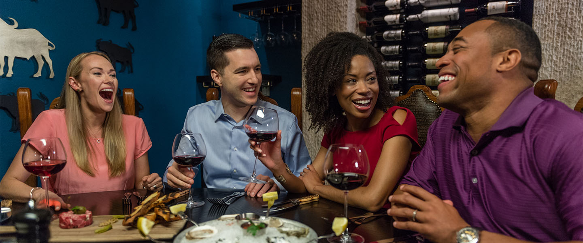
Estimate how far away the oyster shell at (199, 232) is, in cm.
92.5
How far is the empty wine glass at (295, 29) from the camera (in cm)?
394.3
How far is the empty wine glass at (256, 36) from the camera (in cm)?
408.2
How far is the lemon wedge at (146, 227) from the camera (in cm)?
92.2
